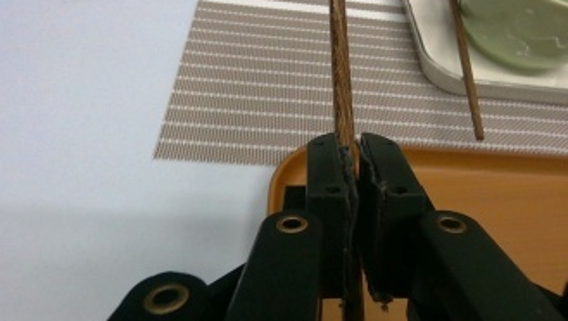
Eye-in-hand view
Q: From the camera's point of view, is point x=558, y=249 more than 90 millimetres away? True or false?
A: True.
Q: Checking: how far is point x=94, y=237 from my camera right now? Answer in mm. No need to be exact. Just the number.
A: 170
Q: Range to point x=75, y=37? Answer in mm. No need to be exact. Just the number.
A: 247
Q: camera to point x=118, y=161 longer than camera to point x=366, y=100? True or false?
A: False.
Q: What distance is point x=506, y=145 from the camera at? Answer in mm. No need to be exact. Just the number.
A: 220
Q: If you stretched a string from point x=118, y=161 straight to point x=75, y=37, how long would it be? Answer in mm. No need to be exact. Just the number.
A: 108
Q: Distance of point x=515, y=54 from the lens? Answer in mm. No need to be exact. Just the number.
A: 243
